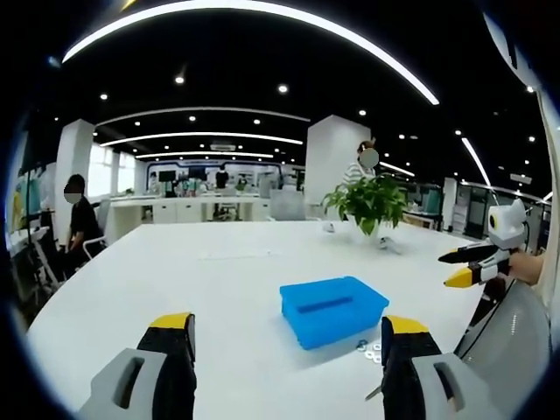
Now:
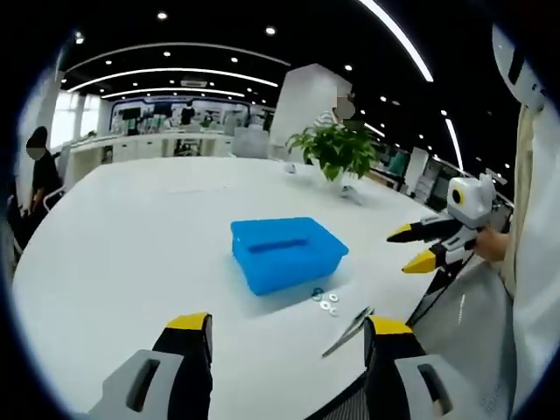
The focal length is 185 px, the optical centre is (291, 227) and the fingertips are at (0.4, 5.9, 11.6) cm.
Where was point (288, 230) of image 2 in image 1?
[332, 290]
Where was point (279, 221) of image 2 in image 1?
[324, 283]
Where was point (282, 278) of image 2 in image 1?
[328, 334]
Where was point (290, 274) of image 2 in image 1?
[336, 329]
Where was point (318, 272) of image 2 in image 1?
[362, 326]
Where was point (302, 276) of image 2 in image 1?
[347, 330]
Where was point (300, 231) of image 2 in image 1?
[344, 290]
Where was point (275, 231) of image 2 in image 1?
[320, 292]
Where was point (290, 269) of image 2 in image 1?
[335, 326]
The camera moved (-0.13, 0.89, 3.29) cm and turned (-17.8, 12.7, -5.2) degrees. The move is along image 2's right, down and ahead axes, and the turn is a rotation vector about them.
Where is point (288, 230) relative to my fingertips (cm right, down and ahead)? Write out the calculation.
Match in image 1: (332, 290)
Lens distortion: small
Corrected for the turn = (332, 290) rotated by (17.8, -12.7, 5.2) degrees = (286, 231)
Parallax in x = 286 − 288 = -2 px, too small to triangulate
Depth ≈ 35.4 cm
Right of the camera = (x − centre x) × depth / focal length = (288 − 291) × 35.4 / 185 = -0.6 cm
Down from the camera = (y − centre y) × depth / focal length = (230 − 227) × 35.4 / 185 = 0.6 cm
From the fingertips = (right, down, depth) − fingertips = (-0.6, 0.6, 35.4) − (0.4, 5.9, 11.6) = (-1.0, -5.3, 23.8) cm
Between the fingers? no
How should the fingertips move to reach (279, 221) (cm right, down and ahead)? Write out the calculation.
Match in image 1: (324, 283)
Lens distortion: small
Corrected for the turn = (324, 283) rotated by (17.8, -12.7, 5.2) degrees = (279, 224)
Parallax in y = 224 − 221 = 3 px, too small to triangulate
Depth ≈ 33.4 cm
Right of the camera = (x − centre x) × depth / focal length = (279 − 291) × 33.4 / 185 = -2.2 cm
Down from the camera = (y − centre y) × depth / focal length = (221 − 227) × 33.4 / 185 = -1.1 cm
From the fingertips = (right, down, depth) − fingertips = (-2.2, -1.1, 33.4) − (0.4, 5.9, 11.6) = (-2.6, -7.0, 21.8) cm
Between the fingers? no
